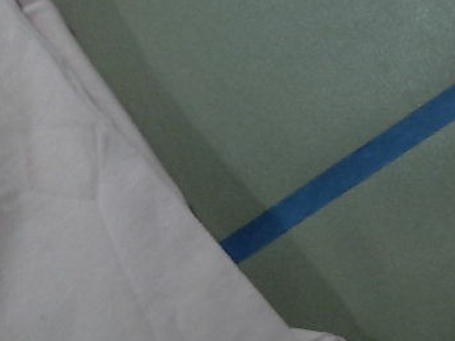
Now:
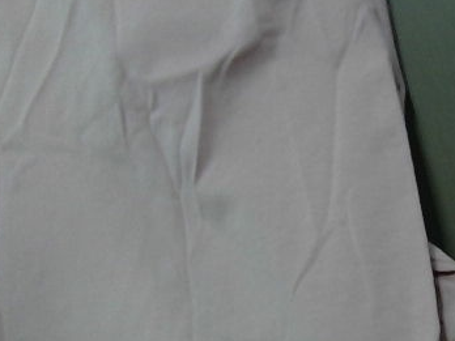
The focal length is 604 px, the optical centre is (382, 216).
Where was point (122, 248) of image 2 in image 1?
out of view
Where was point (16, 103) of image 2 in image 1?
out of view
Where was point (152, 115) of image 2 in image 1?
out of view
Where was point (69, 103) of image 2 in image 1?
out of view
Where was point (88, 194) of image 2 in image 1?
out of view
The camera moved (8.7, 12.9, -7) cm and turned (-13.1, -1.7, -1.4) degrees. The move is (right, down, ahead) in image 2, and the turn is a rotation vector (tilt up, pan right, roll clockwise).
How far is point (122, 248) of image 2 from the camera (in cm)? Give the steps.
Match in image 1: out of view, so can't triangulate
Depth ≈ 26.8 cm
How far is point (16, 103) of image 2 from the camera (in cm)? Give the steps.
Match in image 1: out of view, so can't triangulate
Depth ≈ 27.8 cm
